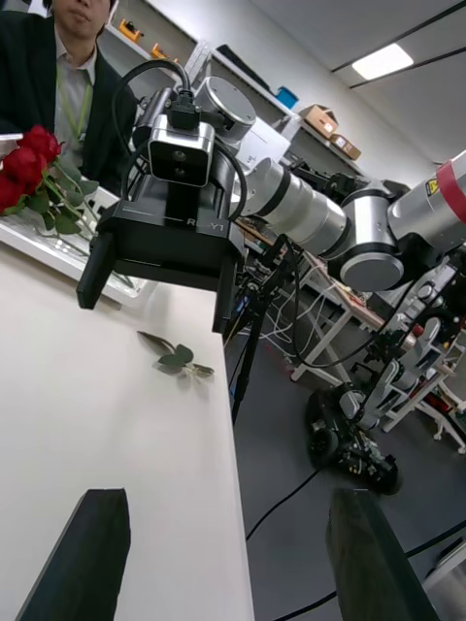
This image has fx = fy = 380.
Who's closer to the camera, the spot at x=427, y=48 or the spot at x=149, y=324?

The spot at x=149, y=324.

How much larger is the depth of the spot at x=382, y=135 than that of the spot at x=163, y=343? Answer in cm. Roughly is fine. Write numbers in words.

Four hundred eighty-four centimetres.

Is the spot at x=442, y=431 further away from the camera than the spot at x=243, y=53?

No.

